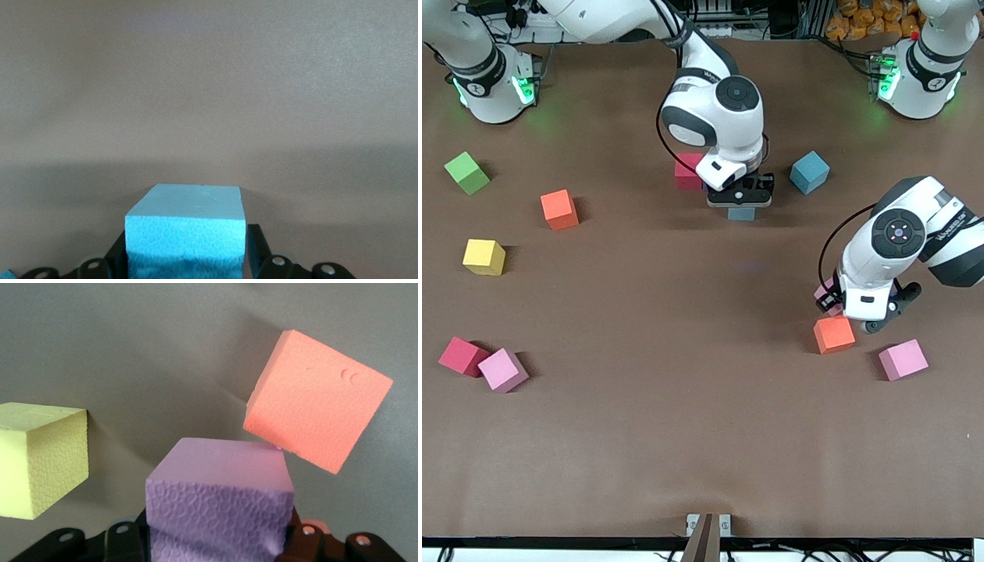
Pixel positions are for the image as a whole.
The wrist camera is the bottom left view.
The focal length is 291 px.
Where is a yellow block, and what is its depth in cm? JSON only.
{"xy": [39, 458], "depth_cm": 18.4}
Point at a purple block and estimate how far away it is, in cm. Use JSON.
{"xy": [218, 507], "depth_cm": 12.2}
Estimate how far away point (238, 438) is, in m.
0.227
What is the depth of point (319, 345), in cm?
14.7
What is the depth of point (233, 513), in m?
0.122
